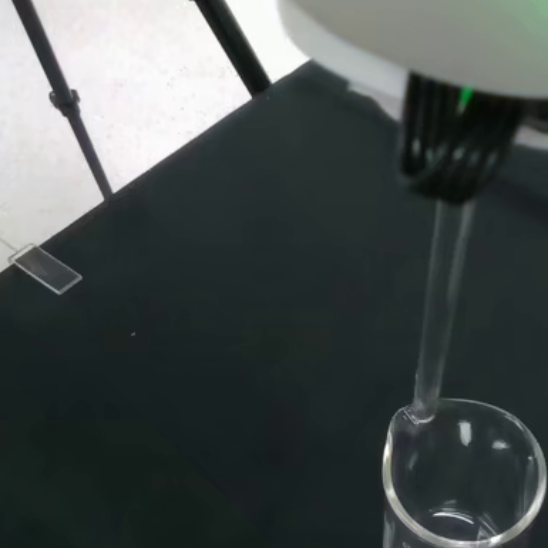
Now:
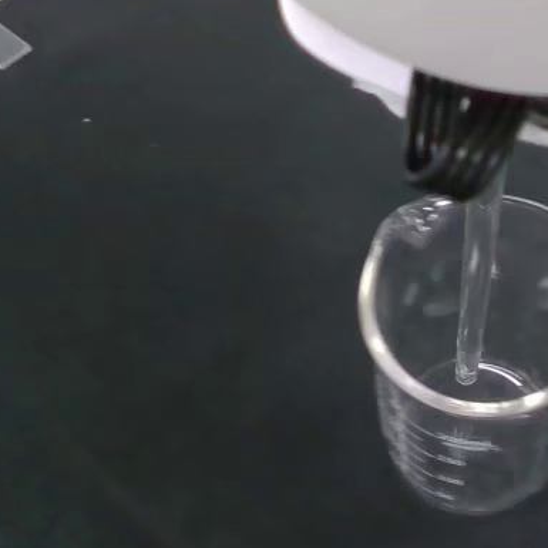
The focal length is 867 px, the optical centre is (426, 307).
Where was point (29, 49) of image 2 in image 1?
[80, 277]
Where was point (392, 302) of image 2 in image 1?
[400, 469]
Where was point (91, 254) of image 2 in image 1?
[147, 439]
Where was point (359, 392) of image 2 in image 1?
[360, 538]
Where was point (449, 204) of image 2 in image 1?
[434, 406]
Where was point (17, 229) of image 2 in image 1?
[87, 422]
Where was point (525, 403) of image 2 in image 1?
[491, 542]
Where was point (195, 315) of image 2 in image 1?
[232, 484]
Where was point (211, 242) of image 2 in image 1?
[239, 427]
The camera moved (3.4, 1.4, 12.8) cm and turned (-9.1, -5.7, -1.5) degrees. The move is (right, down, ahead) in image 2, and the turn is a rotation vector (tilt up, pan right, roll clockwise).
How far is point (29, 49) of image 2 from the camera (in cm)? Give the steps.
Match in image 1: (80, 277)
Lens distortion: small
Without the rotation = (80, 277) rotated by (9.1, 5.7, 1.5) degrees = (174, 133)
Parallax in x = 174 − 29 = 145 px
Pixels from centre = 174 − 426 = -252 px
Depth = (focal length × move right − pixels from centre × move ahead) / parallax = (867 × 3.4 − (-252) × 12.8) / 145 = (2947.8 − (-3225.6)) / 145 = 6173.4 / 145 = 42.6 cm
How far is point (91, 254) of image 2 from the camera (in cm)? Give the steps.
Match in image 1: (147, 439)
Lens distortion: small
Without the rotation = (147, 439) rotated by (9.1, 5.7, 1.5) degrees = (241, 293)
Parallax in x = 241 − 91 = 150 px
Pixels from centre = 241 − 426 = -185 px
Depth = (focal length × move right − pixels from centre × move ahead) / parallax = (867 × 3.4 − (-185) × 12.8) / 150 = (2947.8 − (-2368)) / 150 = 5315.8 / 150 = 35.4 cm
